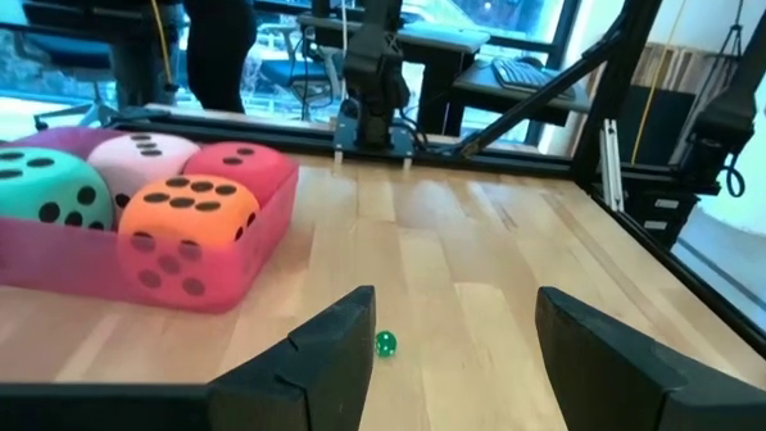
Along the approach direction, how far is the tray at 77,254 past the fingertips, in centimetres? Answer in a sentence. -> For the fingertips to be even with the tray at 77,254, the arm must advance 17.7 cm.
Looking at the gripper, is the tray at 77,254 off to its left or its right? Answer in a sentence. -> In this image, the tray at 77,254 sits on the gripper's left.
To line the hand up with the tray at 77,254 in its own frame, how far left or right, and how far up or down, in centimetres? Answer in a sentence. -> The alignment correction needed for the tray at 77,254 in the gripper frame is 25.6 cm to the left and 6.2 cm down.
